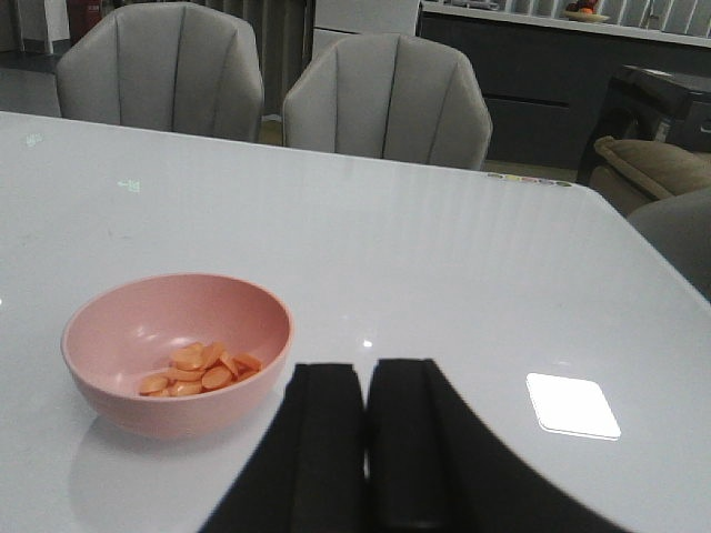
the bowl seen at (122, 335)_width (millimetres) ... 128
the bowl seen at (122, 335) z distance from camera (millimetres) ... 370
